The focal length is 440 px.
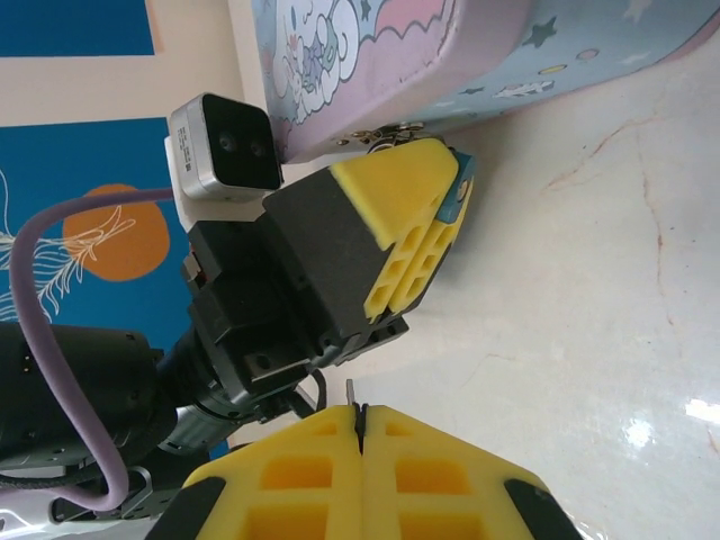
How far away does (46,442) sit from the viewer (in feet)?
0.537

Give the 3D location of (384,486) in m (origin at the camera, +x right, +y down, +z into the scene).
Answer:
(0.004, 0.031, 0.062)

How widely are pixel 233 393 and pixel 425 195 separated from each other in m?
0.092

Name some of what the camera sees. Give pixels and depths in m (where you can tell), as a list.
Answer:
- thin grey key (350, 390)
- padlock (383, 137): 0.162 m

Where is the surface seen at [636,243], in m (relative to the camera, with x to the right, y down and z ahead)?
(0.083, -0.008, 0.131)

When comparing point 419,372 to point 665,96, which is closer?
point 665,96

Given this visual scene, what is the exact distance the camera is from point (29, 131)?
69.7 centimetres

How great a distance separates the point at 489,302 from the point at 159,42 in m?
0.803

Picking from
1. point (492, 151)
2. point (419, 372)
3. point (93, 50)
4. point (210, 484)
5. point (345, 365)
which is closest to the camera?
point (210, 484)

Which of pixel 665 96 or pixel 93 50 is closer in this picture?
pixel 665 96

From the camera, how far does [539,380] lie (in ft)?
0.595

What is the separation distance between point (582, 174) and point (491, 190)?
4.8 cm

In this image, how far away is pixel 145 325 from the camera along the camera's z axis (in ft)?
2.459

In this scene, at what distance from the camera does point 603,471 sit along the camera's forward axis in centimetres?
15.7

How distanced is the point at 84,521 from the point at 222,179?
0.202 metres

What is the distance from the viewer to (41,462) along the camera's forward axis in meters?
0.169

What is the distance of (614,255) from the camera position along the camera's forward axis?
0.453 ft

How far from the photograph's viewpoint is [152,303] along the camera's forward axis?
0.753 meters
